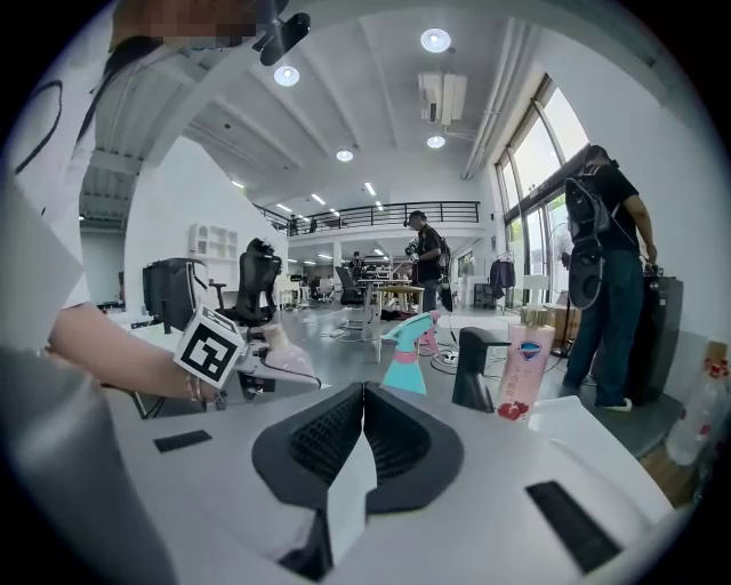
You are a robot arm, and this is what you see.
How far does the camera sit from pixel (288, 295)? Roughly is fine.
Pixel (288, 295) sits about 4.9 m away.

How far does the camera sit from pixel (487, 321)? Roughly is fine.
Pixel (487, 321) sits about 3.0 m away.

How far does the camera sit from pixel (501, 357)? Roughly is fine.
Pixel (501, 357) sits about 1.5 m away.

